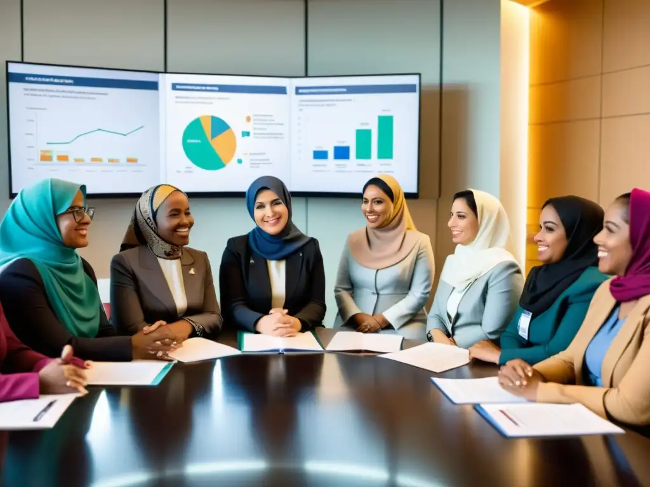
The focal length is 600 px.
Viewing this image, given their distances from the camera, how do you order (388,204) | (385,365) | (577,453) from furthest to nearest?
1. (388,204)
2. (385,365)
3. (577,453)

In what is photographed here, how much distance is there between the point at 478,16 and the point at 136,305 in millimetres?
3278

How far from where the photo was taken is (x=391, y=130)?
4.38 meters

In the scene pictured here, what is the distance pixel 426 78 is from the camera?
4500 millimetres

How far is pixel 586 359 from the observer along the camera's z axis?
6.17 ft

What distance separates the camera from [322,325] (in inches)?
113

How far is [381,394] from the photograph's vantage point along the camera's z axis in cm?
176

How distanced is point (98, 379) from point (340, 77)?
3.11 metres

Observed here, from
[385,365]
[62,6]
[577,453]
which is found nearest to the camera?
[577,453]

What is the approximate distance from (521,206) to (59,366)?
3.93 metres

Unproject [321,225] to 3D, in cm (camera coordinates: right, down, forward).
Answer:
(-3, -14, 468)

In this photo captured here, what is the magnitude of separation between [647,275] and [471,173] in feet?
9.28

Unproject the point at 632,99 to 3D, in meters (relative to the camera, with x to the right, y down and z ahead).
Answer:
(2.17, -1.02, 4.26)

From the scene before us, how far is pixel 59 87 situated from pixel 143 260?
79.6 inches

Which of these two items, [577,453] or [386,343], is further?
[386,343]

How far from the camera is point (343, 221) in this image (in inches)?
183

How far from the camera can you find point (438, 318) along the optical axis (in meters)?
2.87

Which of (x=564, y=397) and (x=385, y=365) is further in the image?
(x=385, y=365)

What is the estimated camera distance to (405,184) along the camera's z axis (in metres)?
4.38

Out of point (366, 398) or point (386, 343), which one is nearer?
point (366, 398)

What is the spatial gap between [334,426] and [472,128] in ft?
11.1

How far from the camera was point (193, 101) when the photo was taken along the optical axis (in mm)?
4289

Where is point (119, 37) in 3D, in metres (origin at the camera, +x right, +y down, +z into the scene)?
(-1.44, -1.45, 4.24)
